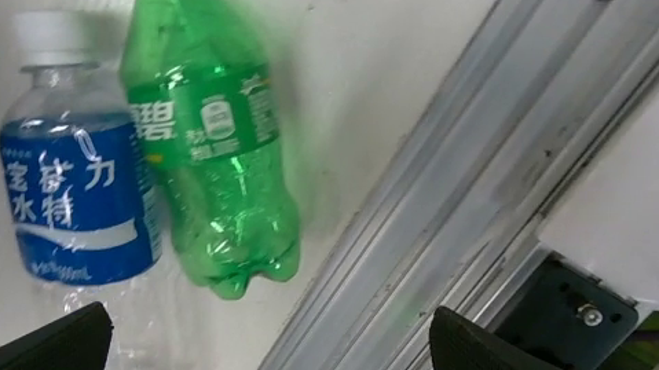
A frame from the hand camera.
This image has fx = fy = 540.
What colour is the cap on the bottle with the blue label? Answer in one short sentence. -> The cap is white.
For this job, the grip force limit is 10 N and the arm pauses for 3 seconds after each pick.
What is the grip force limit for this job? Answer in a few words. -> 10 N
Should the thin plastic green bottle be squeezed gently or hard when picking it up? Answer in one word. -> Gently
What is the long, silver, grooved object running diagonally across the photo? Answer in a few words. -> A metal rail
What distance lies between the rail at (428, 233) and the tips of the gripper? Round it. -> Around 19 cm.
